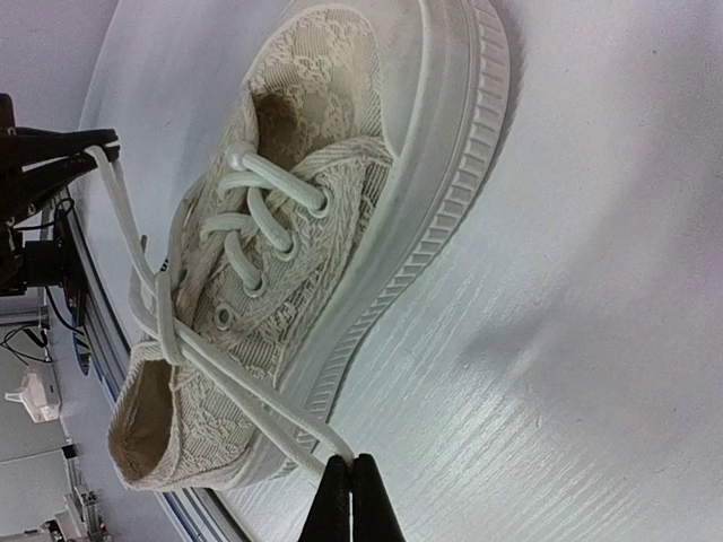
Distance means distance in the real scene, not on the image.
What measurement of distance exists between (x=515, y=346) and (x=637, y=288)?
4.5cm

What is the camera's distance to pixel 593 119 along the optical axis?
0.334ft

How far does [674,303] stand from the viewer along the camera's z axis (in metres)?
0.090

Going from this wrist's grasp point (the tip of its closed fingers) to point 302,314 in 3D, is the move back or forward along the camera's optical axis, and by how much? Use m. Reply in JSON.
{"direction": "forward", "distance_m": 0.018}

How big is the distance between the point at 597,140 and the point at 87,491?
0.942 m

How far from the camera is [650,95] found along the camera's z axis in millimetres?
89

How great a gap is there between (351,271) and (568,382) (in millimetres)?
80

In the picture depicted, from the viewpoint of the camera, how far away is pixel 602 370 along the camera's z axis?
0.104 metres

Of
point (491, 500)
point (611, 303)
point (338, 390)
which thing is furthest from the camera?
point (338, 390)

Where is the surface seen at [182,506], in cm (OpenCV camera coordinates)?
(-14.7, 20.2, 27.2)

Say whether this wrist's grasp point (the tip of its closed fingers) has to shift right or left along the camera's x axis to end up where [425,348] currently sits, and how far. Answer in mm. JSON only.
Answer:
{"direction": "right", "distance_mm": 25}

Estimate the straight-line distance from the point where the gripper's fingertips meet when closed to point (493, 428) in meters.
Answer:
0.059

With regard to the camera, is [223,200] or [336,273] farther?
[223,200]

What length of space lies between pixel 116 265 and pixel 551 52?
1.293ft

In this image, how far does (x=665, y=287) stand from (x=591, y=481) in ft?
0.231

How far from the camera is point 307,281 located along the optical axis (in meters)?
0.109

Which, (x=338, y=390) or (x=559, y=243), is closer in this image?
(x=559, y=243)

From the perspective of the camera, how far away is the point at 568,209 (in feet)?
0.360

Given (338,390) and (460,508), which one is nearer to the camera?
(460,508)

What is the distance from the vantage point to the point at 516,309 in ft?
0.401

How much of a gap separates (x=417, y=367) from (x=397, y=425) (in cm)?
2.8

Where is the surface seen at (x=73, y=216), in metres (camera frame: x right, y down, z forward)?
(-0.402, -0.080, 0.459)

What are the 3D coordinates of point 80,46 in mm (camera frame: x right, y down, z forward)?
(-403, -333, 410)

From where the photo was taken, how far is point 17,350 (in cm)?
58.7

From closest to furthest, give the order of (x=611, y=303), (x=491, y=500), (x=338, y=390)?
1. (x=611, y=303)
2. (x=491, y=500)
3. (x=338, y=390)

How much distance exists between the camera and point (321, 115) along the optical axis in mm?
125

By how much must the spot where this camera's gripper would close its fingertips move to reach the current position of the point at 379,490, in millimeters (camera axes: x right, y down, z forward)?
(3, -4, -19)
